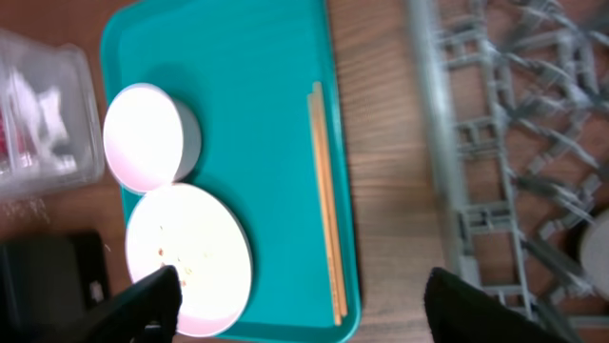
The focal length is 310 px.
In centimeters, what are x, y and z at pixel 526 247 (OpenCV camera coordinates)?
(18.7, 6.4, 25.4)

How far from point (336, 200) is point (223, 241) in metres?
0.143

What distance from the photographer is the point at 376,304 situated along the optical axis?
1.019 feet

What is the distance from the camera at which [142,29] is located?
390mm

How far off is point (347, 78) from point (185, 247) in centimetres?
27.7

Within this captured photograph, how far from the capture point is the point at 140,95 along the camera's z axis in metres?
0.341

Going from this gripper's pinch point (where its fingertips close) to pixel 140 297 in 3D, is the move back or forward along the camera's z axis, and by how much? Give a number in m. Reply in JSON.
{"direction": "back", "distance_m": 0.022}

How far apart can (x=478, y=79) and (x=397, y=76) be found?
67 mm

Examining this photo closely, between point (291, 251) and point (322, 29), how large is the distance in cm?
23.1

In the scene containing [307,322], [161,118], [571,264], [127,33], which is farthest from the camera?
[127,33]

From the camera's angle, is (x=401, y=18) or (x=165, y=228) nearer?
(x=401, y=18)

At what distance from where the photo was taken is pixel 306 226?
0.329m

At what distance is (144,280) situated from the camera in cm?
8.1

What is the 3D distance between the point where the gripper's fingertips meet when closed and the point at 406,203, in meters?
0.221

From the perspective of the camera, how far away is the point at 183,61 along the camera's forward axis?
371 millimetres

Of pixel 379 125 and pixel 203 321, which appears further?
pixel 203 321

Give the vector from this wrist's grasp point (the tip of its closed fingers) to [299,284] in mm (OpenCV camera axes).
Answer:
(-3, 90, 243)

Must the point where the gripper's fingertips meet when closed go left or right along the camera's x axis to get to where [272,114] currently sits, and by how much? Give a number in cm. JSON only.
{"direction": "left", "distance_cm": 3.1}

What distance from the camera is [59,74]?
443mm

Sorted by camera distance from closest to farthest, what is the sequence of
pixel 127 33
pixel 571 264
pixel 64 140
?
pixel 571 264
pixel 127 33
pixel 64 140

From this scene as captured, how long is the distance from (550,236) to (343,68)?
9.03 inches

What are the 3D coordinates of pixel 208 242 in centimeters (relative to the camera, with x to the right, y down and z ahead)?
(-11.0, 8.5, 36.6)

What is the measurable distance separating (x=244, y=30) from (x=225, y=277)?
0.922ft

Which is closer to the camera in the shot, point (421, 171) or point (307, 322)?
point (421, 171)

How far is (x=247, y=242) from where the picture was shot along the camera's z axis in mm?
338

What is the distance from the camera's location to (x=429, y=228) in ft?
0.940

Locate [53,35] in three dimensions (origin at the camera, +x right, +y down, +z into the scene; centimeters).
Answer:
(-36.7, -19.9, 45.3)
